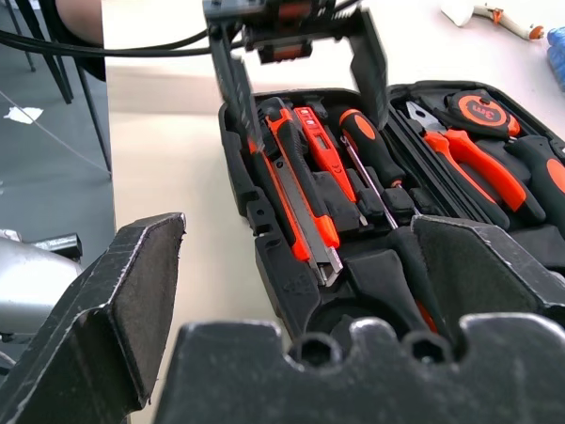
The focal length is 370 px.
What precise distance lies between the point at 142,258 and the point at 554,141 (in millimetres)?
372

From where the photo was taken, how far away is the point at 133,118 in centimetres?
31.3

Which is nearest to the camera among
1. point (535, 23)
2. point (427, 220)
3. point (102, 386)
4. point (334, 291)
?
point (102, 386)

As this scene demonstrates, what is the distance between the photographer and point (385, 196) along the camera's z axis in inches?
10.33

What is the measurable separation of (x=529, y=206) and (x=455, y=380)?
0.274 m

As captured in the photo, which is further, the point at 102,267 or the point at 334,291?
the point at 334,291

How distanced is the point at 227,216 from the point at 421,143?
0.162m

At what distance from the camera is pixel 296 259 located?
221mm

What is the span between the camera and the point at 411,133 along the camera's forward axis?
0.988 feet

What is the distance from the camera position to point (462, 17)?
54.0 cm

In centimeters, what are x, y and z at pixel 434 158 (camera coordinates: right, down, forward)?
(11.5, -4.0, 28.3)

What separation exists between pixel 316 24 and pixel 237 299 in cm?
17.5

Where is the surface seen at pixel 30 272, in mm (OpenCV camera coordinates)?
(-249, 60, 358)

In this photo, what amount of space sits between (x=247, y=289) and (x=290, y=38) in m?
0.158

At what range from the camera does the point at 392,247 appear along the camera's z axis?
23.6 centimetres

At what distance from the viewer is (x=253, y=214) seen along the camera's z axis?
232 mm

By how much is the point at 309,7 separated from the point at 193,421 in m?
0.227

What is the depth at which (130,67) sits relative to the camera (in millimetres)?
363

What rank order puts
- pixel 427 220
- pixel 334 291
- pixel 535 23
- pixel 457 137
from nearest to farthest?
1. pixel 427 220
2. pixel 334 291
3. pixel 457 137
4. pixel 535 23

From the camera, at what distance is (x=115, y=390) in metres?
0.062

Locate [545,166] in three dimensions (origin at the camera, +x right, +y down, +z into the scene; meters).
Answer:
(0.203, -0.035, 0.289)

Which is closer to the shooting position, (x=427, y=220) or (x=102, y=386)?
(x=102, y=386)

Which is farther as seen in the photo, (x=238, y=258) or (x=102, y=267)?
(x=238, y=258)
